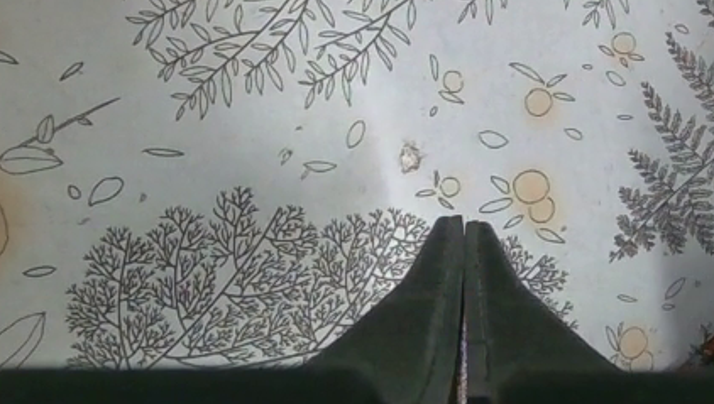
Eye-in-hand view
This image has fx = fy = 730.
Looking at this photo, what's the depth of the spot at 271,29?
That's 18.2 cm.
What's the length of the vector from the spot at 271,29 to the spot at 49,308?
It's about 8.1 cm.
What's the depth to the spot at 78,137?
The depth is 17.5 cm.
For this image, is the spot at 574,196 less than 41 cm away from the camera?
Yes.
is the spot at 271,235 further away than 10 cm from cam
Yes.
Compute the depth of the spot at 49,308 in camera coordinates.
It's about 17.7 cm away.
